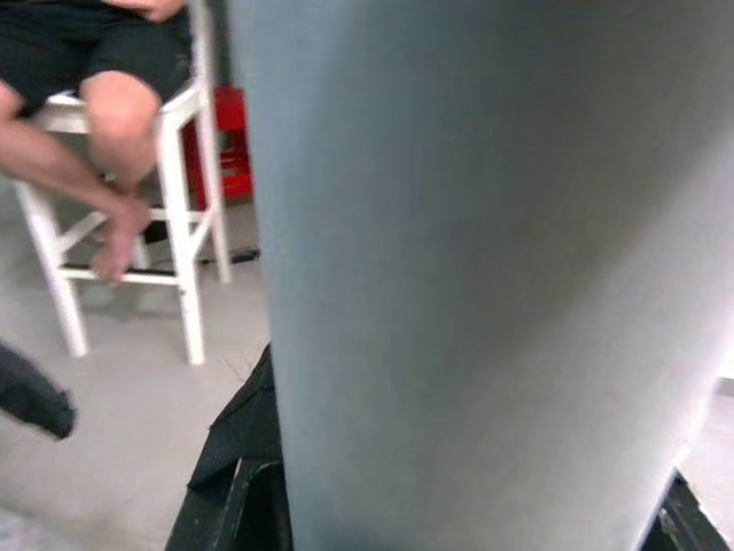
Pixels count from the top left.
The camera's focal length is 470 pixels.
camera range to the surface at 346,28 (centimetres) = 3.9
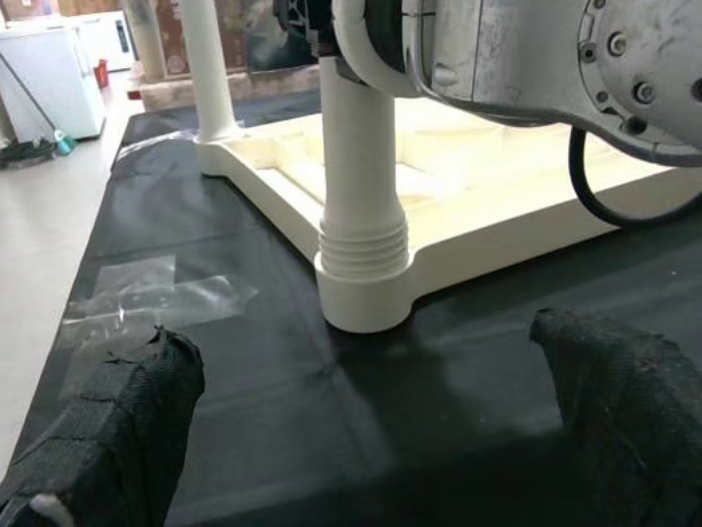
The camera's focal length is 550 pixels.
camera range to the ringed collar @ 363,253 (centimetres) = 28.0
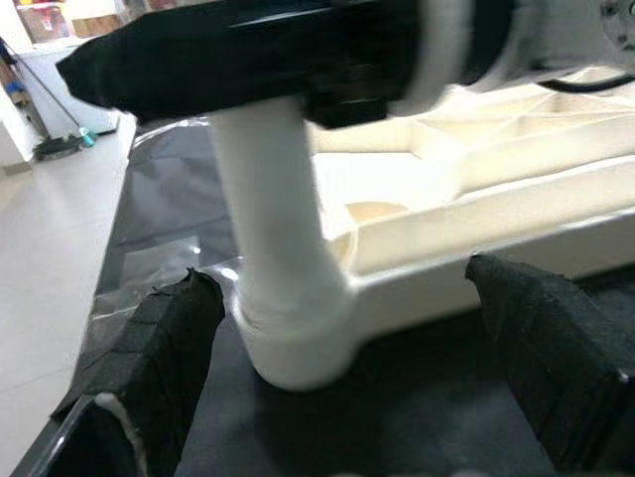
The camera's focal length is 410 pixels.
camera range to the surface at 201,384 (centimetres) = 8.9
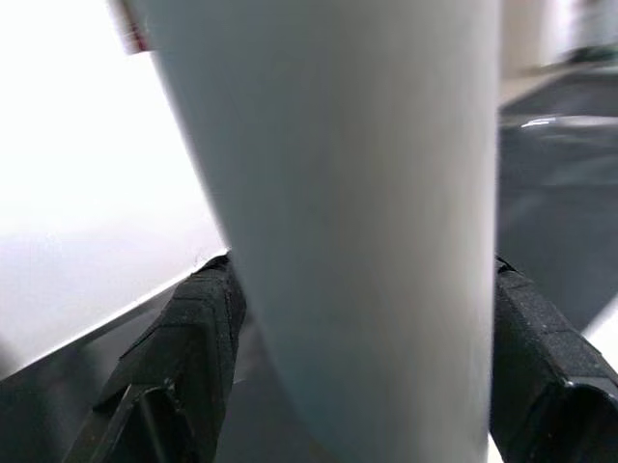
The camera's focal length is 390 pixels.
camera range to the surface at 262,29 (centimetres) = 6.1
